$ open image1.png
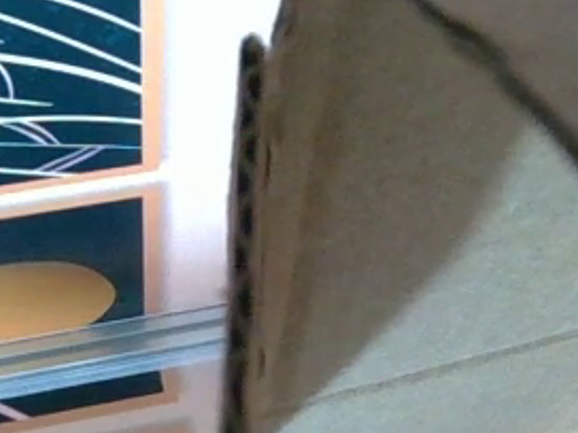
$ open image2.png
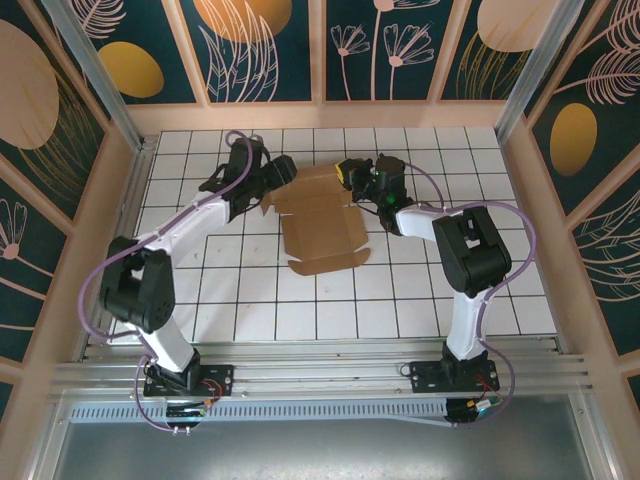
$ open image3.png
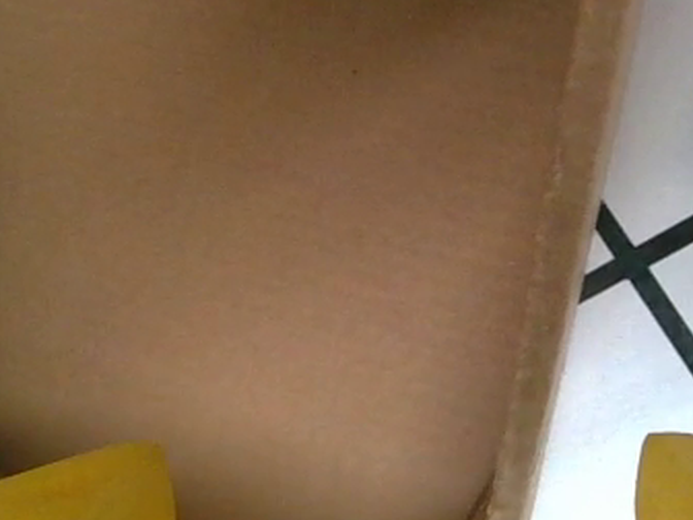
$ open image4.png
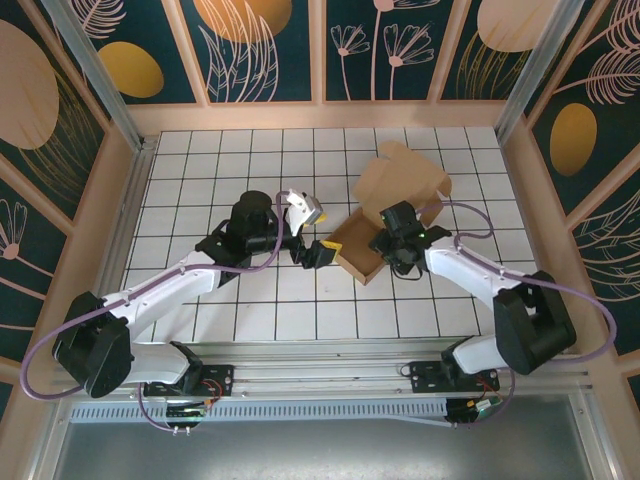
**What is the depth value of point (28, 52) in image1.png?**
0.427 m

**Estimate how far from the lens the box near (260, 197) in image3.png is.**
0.163 m

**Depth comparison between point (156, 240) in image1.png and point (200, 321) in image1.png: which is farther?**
Point (200, 321) in image1.png

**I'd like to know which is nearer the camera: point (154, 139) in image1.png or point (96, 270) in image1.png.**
Point (154, 139) in image1.png

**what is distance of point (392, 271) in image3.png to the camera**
0.155 m

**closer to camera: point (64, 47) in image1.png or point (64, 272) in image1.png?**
Point (64, 47) in image1.png

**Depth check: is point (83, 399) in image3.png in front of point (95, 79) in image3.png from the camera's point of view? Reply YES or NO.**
NO

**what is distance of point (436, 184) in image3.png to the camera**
0.146 m

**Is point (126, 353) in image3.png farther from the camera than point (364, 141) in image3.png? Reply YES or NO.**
YES

